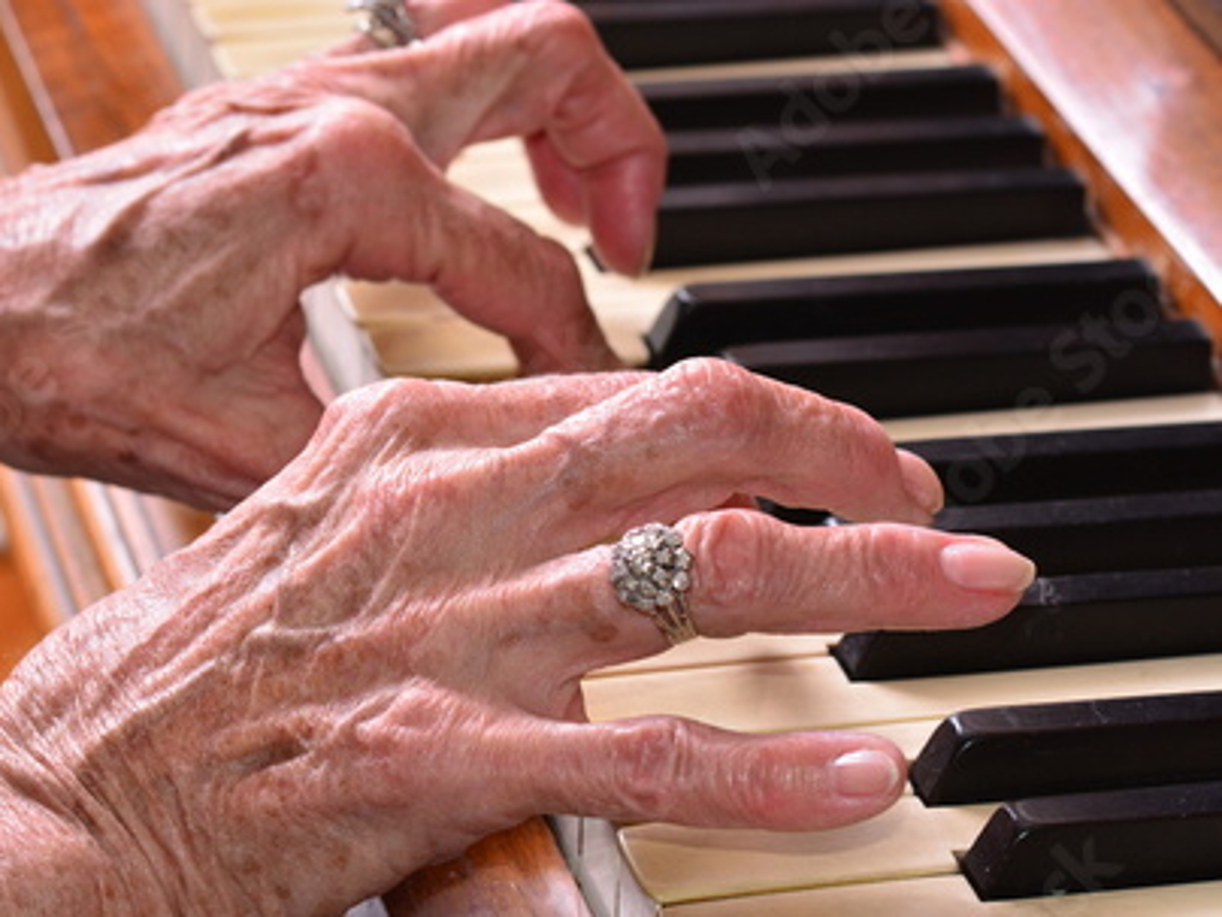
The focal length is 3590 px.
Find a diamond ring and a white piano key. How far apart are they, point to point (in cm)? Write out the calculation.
Diamond ring: pixel (654, 579), depth ≈ 50.3 cm
White piano key: pixel (800, 854), depth ≈ 51.0 cm
Offset across the image ≈ 4.5 cm
Depth offset = 51.0 - 50.3 = 0.7 cm
Straight-line distance = √(offset across the image² + depth offset²) = √(4.5² + 0.7²) = 4.6 cm
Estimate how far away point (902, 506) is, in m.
0.54
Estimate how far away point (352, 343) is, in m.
0.65
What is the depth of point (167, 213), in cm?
61.5
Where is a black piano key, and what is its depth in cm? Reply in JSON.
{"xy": [902, 304], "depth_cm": 62.2}
